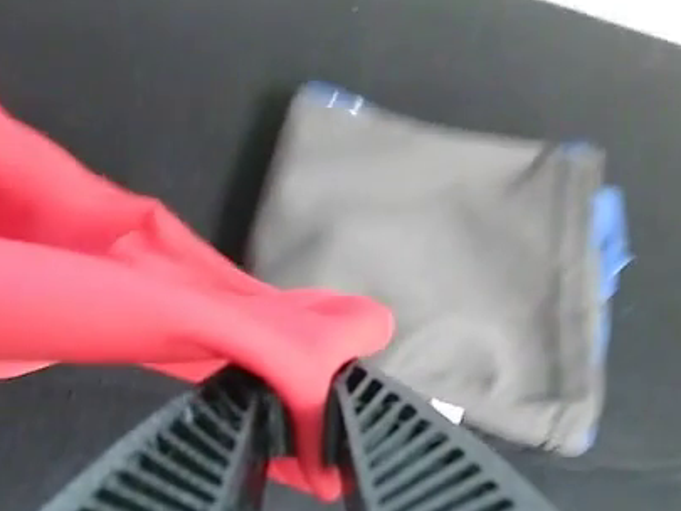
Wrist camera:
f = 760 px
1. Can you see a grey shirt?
yep
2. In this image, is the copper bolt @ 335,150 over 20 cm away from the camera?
I can't answer that: there isn't a copper bolt in the photo.
